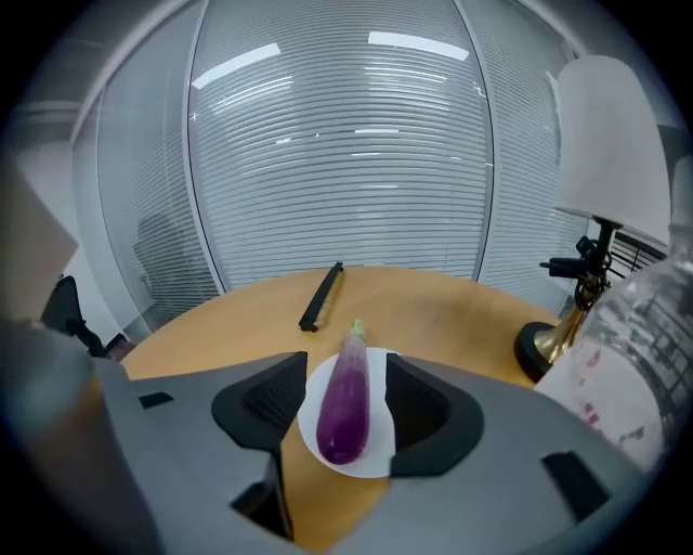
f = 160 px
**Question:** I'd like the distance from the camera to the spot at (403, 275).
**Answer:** 17.5 inches.

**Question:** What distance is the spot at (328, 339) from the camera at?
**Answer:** 10.1 inches.

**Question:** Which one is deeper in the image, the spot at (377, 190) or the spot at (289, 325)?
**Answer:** The spot at (377, 190).

